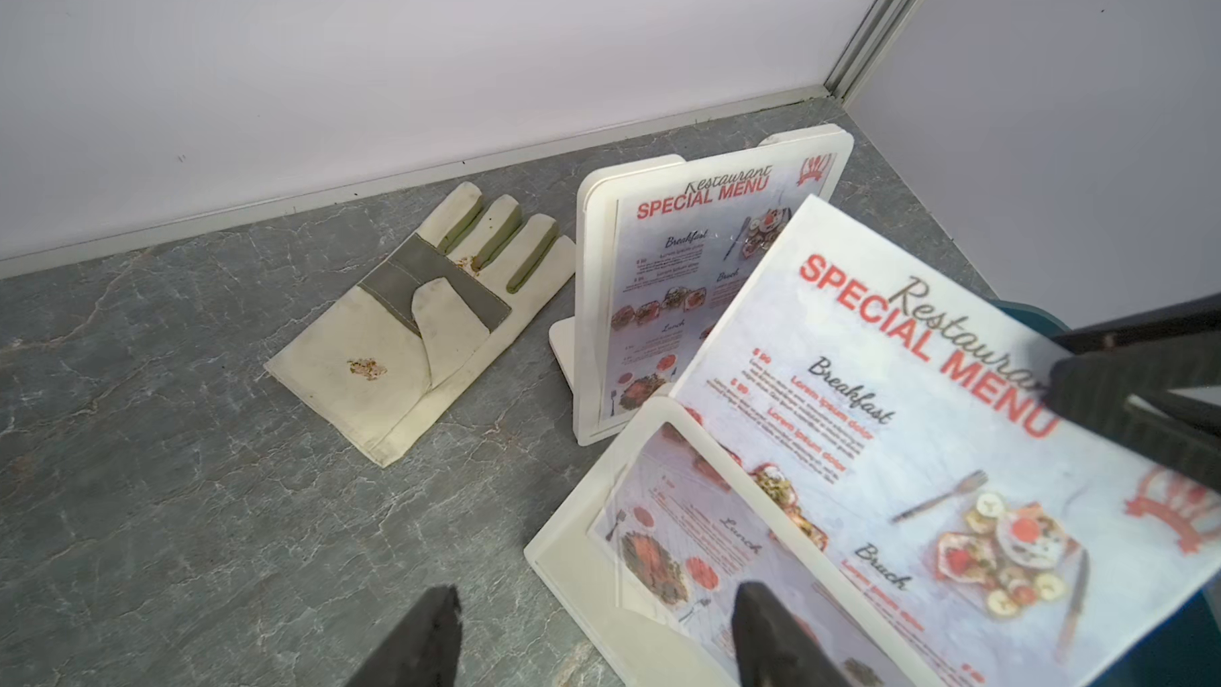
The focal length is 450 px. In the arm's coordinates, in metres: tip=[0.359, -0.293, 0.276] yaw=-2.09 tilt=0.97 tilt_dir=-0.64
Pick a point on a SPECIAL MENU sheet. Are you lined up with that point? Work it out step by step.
SPECIAL MENU sheet: at (914, 447)
Going straight down, the gripper lands at: (527, 614)
Error right in the image ≈ 0.098 m
Error up in the image ≈ 0.040 m
Image right, in the arm's axes = (cos(yaw), sin(yaw)) = (cos(-2.09), sin(-2.09)) = (-0.496, -0.868)
Image up, in the arm's axes = (-sin(yaw), cos(yaw)) = (0.868, -0.496)
Move = error right × image right + error up × image up = 0.098 × (-0.496, -0.868) + 0.040 × (0.868, -0.496) = (-0.014, -0.105) m
New position = tip + move = (0.359, -0.293) + (-0.014, -0.105) = (0.345, -0.398) m
Length of the move = √((-0.014)² + (-0.105)²) = 0.106 m
Lined up (within 0.02 m)? 0.106 ≥ 0.02, so no
